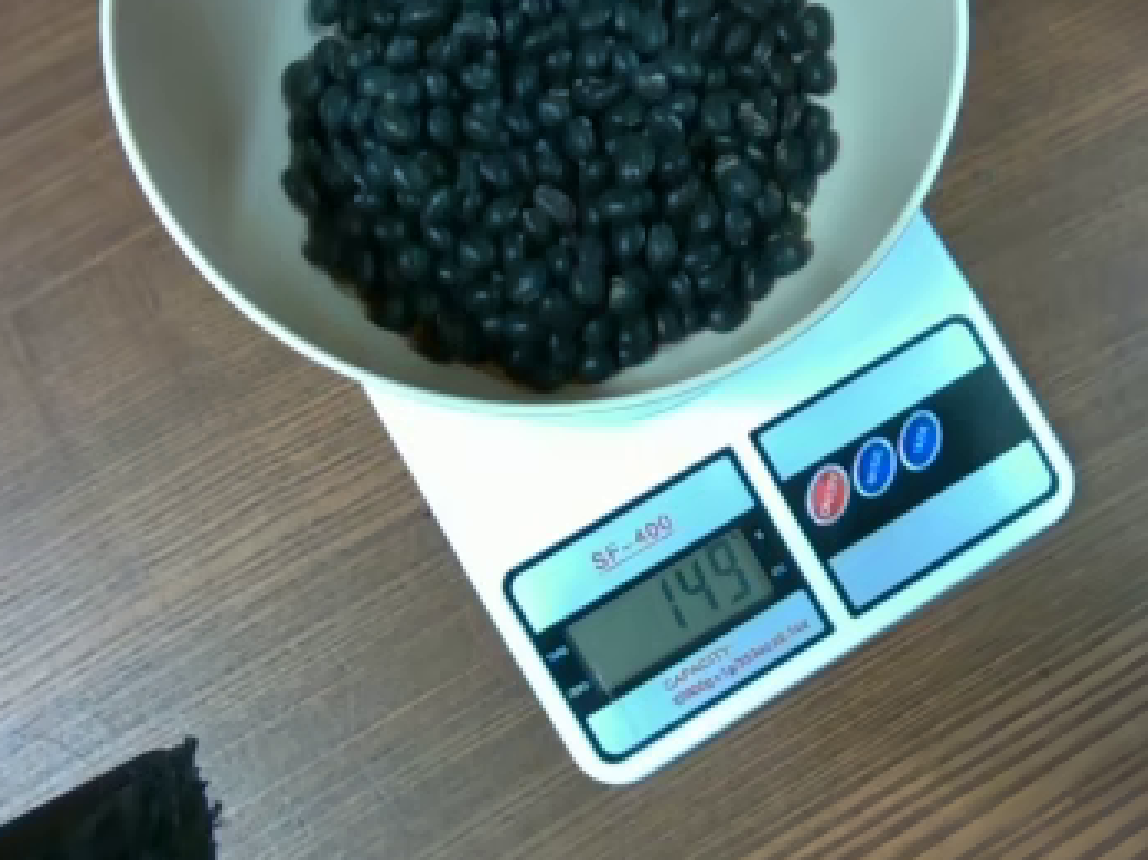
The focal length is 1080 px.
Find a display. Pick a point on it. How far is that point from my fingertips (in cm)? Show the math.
Where the fingertips would meet: pixel (723, 816), depth ≈ 9.5 cm
Display: pixel (706, 587), depth ≈ 27.6 cm
Ahead = object depth − fingertip depth = 27.6 − 9.5 = 18.1 cm
Right of the fingertips ≈ -0.6 cm
Down from the fingertips ≈ 0.5 cm
Straight-line distance = √(ahead² + right² + down²) = √(18.1² + (-0.6)² + 0.5²) = 18.1 cm
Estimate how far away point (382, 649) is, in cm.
28.5
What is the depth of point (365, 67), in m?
0.25
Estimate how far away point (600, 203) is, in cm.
24.9
